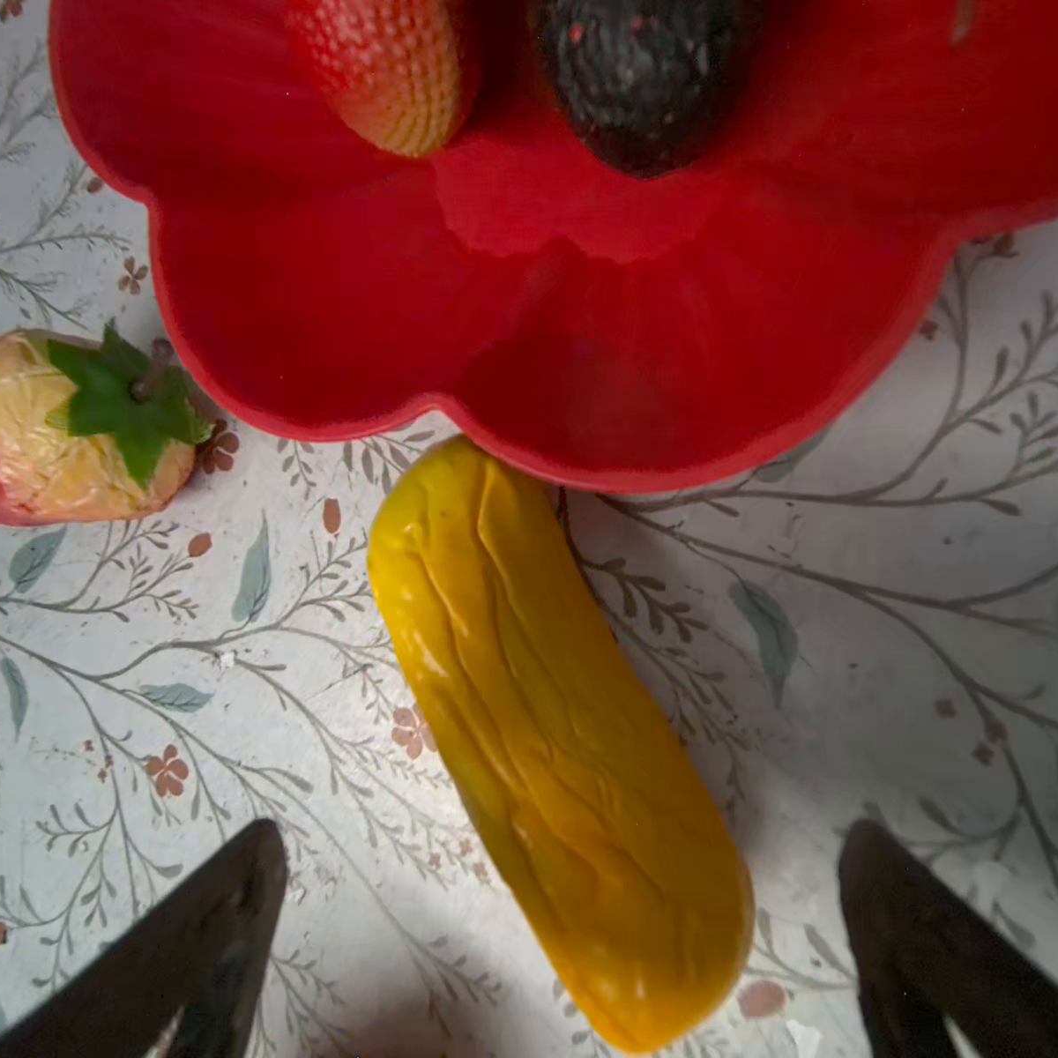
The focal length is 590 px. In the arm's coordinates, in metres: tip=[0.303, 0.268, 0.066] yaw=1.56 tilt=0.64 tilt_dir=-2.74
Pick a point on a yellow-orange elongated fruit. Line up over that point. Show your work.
Yellow-orange elongated fruit: at (585, 799)
Spot straight below the gripper: (579, 823)
Error right in the image ≈ 0.001 m
Error up in the image ≈ 0.004 m
Image right, in the arm's axes = (cos(yaw), sin(yaw)) = (cos(1.56), sin(1.56)) = (0.011, 1.000)
Image up, in the arm's axes = (-sin(yaw), cos(yaw)) = (-1.000, 0.011)
Move = error right × image right + error up × image up = 0.001 × (0.011, 1.000) + 0.004 × (-1.000, 0.011) = (-0.004, 0.001) m
Goal = tip + move = (0.303, 0.268) + (-0.004, 0.001) = (0.299, 0.269) m
Length of the move = √((-0.004)² + 0.001²) = 0.004 m
Lined up already (within 0.02 m)? 0.004 < 0.02, so yes
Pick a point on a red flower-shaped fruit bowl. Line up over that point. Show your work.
Red flower-shaped fruit bowl: at (637, 332)
Spot straight below the gripper: (579, 823)
Error right in the image ≈ 0.009 m
Error up in the image ≈ 0.093 m
Image right, in the arm's axes = (cos(yaw), sin(yaw)) = (cos(1.56), sin(1.56)) = (0.011, 1.000)
Image up, in the arm's axes = (-sin(yaw), cos(yaw)) = (-1.000, 0.011)
Move = error right × image right + error up × image up = 0.009 × (0.011, 1.000) + 0.093 × (-1.000, 0.011) = (-0.093, 0.010) m
Goal = tip + move = (0.303, 0.268) + (-0.093, 0.010) = (0.210, 0.278) m
Length of the move = √((-0.093)² + 0.010²) = 0.094 m
Lined up already (within 0.02 m)? 0.094 ≥ 0.02, so no
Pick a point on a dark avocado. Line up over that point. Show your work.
Dark avocado: at (644, 63)
Spot straight below the gripper: (579, 823)
Error right in the image ≈ 0.016 m
Error up in the image ≈ 0.128 m
Image right, in the arm's axes = (cos(yaw), sin(yaw)) = (cos(1.56), sin(1.56)) = (0.011, 1.000)
Image up, in the arm's axes = (-sin(yaw), cos(yaw)) = (-1.000, 0.011)
Move = error right × image right + error up × image up = 0.016 × (0.011, 1.000) + 0.128 × (-1.000, 0.011) = (-0.128, 0.017) m
Goal = tip + move = (0.303, 0.268) + (-0.128, 0.017) = (0.175, 0.285) m
Length of the move = √((-0.128)² + 0.017²) = 0.129 m
Lined up already (within 0.02 m)? 0.129 ≥ 0.02, so no
